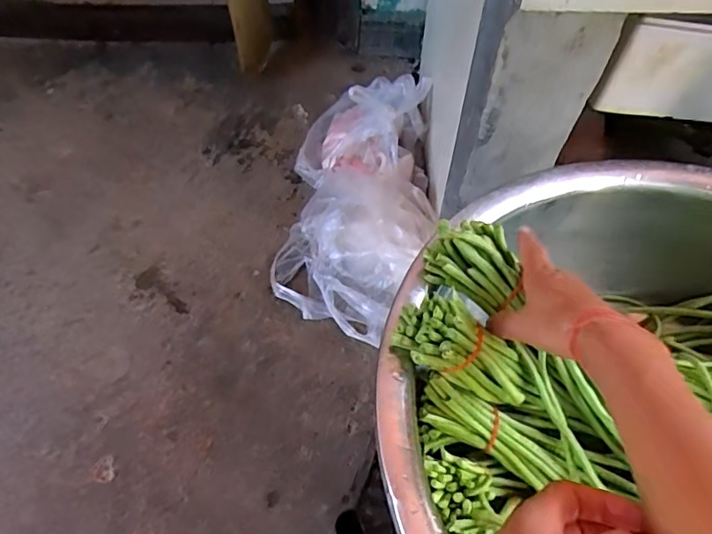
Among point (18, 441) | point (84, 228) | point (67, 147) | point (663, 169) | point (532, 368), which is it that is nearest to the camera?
point (532, 368)

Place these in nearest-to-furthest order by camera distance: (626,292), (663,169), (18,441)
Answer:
(663,169) < (626,292) < (18,441)

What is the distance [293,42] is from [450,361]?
3.816 feet

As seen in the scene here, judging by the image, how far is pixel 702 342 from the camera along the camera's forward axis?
24.66 inches

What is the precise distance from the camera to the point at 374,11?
1312 millimetres

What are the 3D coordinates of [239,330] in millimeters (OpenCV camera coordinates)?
(-204, 110, 939)

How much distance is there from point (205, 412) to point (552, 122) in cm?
68.0

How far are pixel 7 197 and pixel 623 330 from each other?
1201mm

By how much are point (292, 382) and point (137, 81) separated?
92.6cm

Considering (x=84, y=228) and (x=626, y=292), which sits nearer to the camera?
(x=626, y=292)

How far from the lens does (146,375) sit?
88.5cm

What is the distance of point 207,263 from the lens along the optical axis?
3.358ft

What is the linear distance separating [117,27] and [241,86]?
0.375 metres

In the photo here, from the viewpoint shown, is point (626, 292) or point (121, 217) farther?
point (121, 217)

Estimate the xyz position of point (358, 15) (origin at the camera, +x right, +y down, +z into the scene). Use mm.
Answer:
(5, -619, 1323)

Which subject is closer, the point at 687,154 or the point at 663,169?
the point at 663,169

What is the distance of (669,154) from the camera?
3.828 ft

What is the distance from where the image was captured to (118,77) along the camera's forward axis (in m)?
1.361

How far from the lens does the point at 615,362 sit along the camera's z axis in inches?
13.20

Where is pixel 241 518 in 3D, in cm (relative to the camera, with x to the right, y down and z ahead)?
(-16.2, 35.8, 76.5)

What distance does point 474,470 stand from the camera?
480 mm

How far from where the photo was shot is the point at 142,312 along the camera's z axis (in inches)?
37.56
